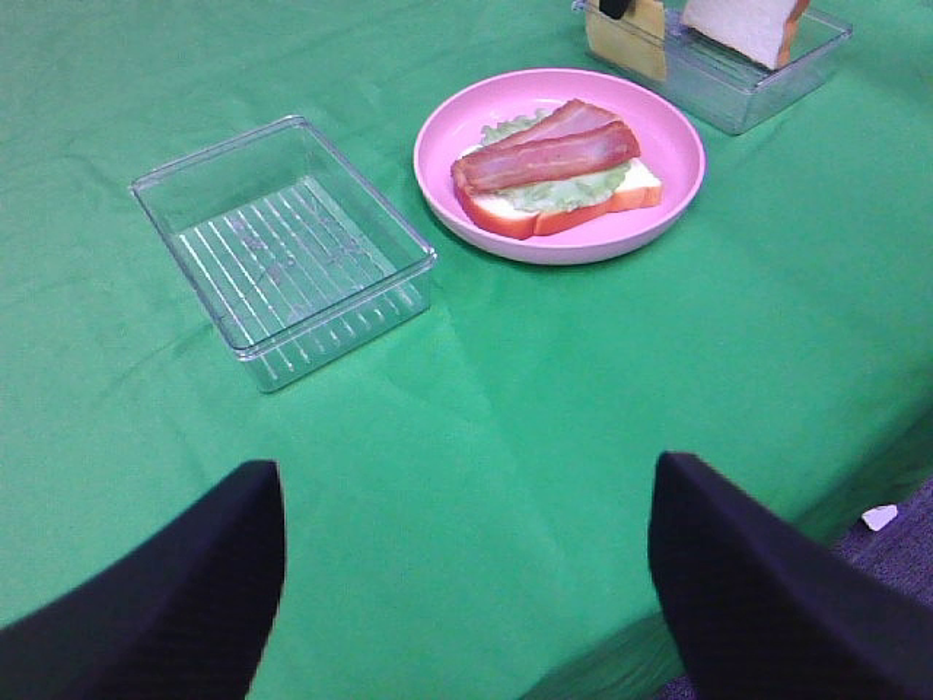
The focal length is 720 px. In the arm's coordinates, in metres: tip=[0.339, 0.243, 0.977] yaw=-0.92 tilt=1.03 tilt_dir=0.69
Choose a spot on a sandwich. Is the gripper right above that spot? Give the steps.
Sandwich: pixel (543, 174)
Going straight down, the gripper lands: below the image
Error right in the image ≈ 0.049 m
Error up in the image ≈ 0.348 m
Image right, in the arm's axes = (cos(yaw), sin(yaw)) = (cos(-0.92), sin(-0.92)) = (0.606, -0.796)
Image up, in the arm's axes = (-sin(yaw), cos(yaw)) = (0.796, 0.606)
Move = error right × image right + error up × image up = 0.049 × (0.606, -0.796) + 0.348 × (0.796, 0.606) = (0.307, 0.172) m
New position = tip + move = (0.339, 0.243) + (0.307, 0.172) = (0.646, 0.415) m
Length of the move = √(0.307² + 0.172²) = 0.352 m
Lined up (within 0.02 m)? 0.352 ≥ 0.02, so no
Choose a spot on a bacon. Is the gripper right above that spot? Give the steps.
Bacon: pixel (598, 149)
Going straight down, the gripper lands: below the image
Error right in the image ≈ 0.089 m
Error up in the image ≈ 0.370 m
Image right, in the arm's axes = (cos(yaw), sin(yaw)) = (cos(-0.92), sin(-0.92)) = (0.606, -0.796)
Image up, in the arm's axes = (-sin(yaw), cos(yaw)) = (0.796, 0.606)
Move = error right × image right + error up × image up = 0.089 × (0.606, -0.796) + 0.370 × (0.796, 0.606) = (0.348, 0.153) m
New position = tip + move = (0.339, 0.243) + (0.348, 0.153) = (0.687, 0.396) m
Length of the move = √(0.348² + 0.153²) = 0.380 m
Lined up (within 0.02 m)? 0.380 ≥ 0.02, so no
